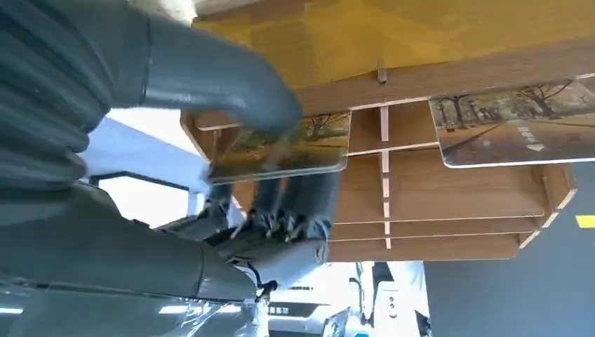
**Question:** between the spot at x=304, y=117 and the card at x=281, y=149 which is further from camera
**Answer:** the spot at x=304, y=117

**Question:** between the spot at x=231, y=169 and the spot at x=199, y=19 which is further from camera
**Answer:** the spot at x=199, y=19

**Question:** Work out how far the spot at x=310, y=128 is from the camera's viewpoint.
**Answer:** 13.2 centimetres

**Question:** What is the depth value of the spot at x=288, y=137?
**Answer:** 12.4 centimetres

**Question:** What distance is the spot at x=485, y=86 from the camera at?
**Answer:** 12.5 centimetres

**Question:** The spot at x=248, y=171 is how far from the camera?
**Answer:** 11.3 centimetres

